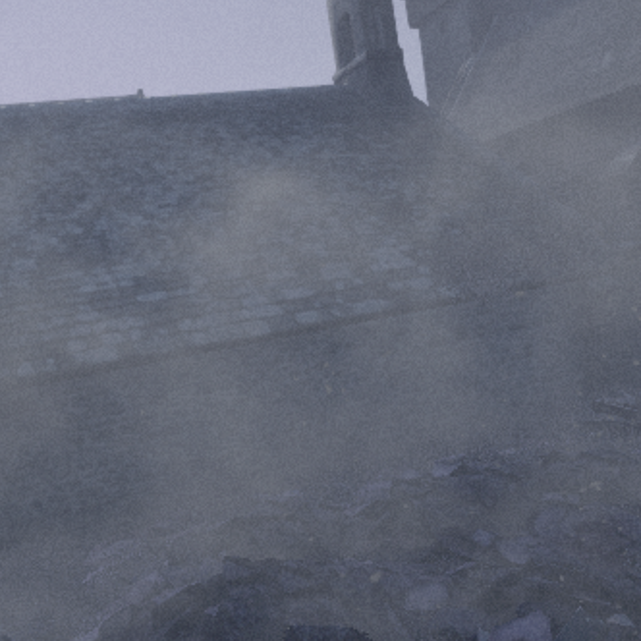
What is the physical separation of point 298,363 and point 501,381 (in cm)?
446

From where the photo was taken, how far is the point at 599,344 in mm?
13992

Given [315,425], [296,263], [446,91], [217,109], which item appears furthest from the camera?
[446,91]

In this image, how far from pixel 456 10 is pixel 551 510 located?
78.6 ft

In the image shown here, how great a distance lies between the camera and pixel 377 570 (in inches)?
277

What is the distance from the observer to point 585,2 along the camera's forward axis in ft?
71.0

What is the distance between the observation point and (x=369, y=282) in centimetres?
1225

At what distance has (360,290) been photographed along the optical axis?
12.0 m

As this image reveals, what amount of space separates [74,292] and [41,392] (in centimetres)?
206

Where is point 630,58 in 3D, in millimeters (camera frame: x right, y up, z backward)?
(8123, 7109, -18519)

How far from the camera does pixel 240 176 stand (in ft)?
46.2

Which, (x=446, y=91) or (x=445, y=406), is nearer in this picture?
(x=445, y=406)

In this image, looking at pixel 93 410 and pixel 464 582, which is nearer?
pixel 464 582

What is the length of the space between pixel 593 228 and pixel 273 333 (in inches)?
313

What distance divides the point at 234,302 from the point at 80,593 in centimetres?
550

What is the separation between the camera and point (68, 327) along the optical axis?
9.71 meters

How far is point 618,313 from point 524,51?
13214 mm

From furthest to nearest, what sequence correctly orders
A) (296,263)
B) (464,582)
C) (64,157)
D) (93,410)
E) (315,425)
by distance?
1. (64,157)
2. (296,263)
3. (315,425)
4. (93,410)
5. (464,582)

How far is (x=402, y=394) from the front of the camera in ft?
39.8

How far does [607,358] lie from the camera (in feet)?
46.0

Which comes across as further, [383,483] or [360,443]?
[360,443]

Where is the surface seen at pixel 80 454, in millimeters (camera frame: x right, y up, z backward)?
(-3858, -2143, -9341)

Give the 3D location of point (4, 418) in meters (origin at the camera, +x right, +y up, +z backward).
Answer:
(-4.87, -1.50, -8.80)
